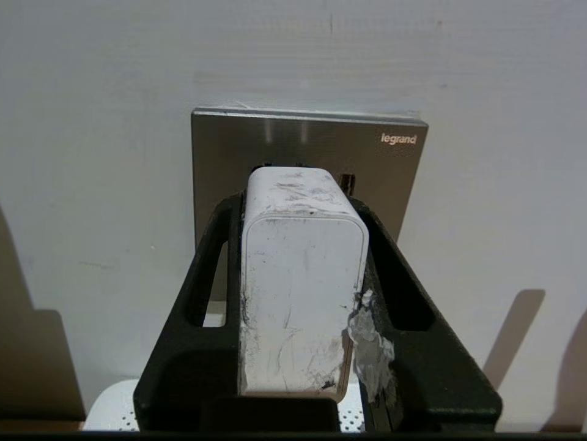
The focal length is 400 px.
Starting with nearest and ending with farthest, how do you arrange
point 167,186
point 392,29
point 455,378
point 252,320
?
1. point 455,378
2. point 252,320
3. point 392,29
4. point 167,186

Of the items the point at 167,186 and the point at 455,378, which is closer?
the point at 455,378

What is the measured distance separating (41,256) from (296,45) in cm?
14.3

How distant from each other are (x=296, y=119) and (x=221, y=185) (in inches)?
1.49

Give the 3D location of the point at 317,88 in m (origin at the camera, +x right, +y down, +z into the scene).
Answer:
(0.008, -0.047, 0.145)

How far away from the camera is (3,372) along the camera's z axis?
0.208 m

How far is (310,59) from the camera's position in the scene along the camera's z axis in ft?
0.459

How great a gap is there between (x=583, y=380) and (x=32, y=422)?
323 millimetres

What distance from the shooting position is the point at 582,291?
0.206 m

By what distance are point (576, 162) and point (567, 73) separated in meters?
0.038

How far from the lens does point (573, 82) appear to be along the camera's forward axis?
15.3cm

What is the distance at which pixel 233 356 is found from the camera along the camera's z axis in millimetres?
74

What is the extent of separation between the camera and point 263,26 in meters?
0.133

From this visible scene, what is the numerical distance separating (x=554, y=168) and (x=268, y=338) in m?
0.140

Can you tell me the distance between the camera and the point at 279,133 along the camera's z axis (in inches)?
5.68

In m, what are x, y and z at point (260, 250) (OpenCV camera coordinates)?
(-0.008, 0.007, 0.093)

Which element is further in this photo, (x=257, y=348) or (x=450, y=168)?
(x=450, y=168)

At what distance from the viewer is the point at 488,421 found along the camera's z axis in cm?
6.8

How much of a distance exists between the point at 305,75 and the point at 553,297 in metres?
0.166

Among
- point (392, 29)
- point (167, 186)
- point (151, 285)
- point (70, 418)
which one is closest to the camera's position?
point (392, 29)

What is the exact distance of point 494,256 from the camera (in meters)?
0.191

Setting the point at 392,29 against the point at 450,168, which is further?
the point at 450,168

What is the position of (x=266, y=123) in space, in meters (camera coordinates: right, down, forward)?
(-0.010, -0.034, 0.142)
